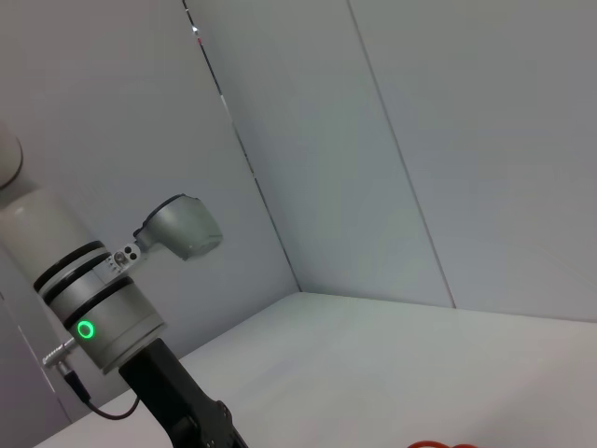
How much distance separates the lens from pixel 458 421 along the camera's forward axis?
0.496 m

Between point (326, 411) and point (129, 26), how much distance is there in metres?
0.766

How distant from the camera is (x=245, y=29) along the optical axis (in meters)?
0.939

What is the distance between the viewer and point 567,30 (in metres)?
0.478

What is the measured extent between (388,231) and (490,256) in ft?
0.600

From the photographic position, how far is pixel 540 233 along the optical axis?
58.1 centimetres

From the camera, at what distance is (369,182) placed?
0.801 metres

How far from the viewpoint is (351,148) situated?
807 mm

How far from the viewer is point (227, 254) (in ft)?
3.577

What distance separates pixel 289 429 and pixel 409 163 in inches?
13.69

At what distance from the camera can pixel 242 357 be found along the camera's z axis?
2.866 ft

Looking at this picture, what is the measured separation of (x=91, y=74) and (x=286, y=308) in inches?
20.93

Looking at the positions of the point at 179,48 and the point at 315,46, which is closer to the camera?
the point at 315,46

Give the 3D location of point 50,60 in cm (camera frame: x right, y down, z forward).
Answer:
(-41.8, -27.2, 93.9)

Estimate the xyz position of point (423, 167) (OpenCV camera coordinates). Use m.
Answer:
(0.146, -0.071, 0.692)

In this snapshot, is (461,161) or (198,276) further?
(198,276)

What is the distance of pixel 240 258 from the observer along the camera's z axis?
1.105 metres

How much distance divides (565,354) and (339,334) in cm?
34.2

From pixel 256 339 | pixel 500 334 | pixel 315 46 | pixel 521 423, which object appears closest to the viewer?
pixel 521 423

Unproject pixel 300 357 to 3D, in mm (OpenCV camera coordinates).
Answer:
(-5, 182, 782)

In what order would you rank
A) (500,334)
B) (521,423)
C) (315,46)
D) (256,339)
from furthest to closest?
(256,339) > (315,46) > (500,334) > (521,423)

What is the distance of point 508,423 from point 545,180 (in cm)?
23.2

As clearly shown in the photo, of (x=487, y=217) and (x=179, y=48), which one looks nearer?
(x=487, y=217)
